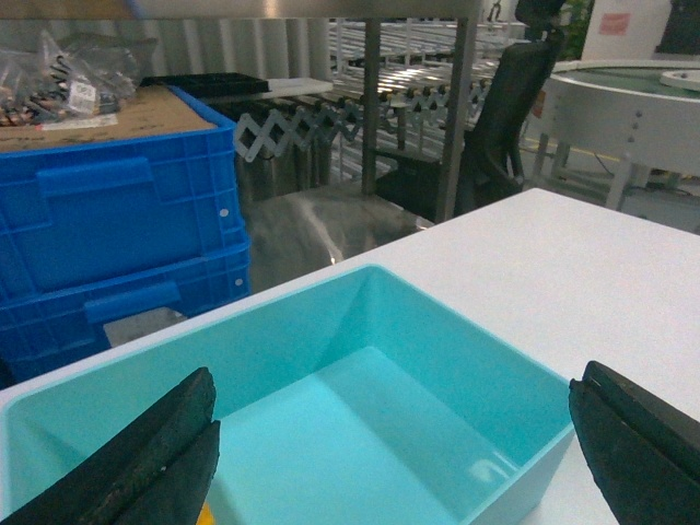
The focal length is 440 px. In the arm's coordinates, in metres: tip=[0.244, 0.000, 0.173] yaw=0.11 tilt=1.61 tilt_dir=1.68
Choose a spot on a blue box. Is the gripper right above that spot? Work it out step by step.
Blue box: pixel (459, 327)
Going straight down, the gripper lands: below the picture
Error right in the picture ≈ 0.076 m
Error up in the picture ≈ 0.223 m
Picture right, in the arm's axes = (cos(yaw), sin(yaw)) = (cos(0.11), sin(0.11)) = (0.994, 0.110)
Picture up, in the arm's axes = (-sin(yaw), cos(yaw)) = (-0.110, 0.994)
Move = error right × picture right + error up × picture up = 0.076 × (0.994, 0.110) + 0.223 × (-0.110, 0.994) = (0.051, 0.230) m
New position = tip + move = (0.244, 0.000) + (0.051, 0.230) = (0.295, 0.230) m
Length of the move = √(0.051² + 0.230²) = 0.236 m
Lined up (within 0.02 m)? 0.236 ≥ 0.02, so no
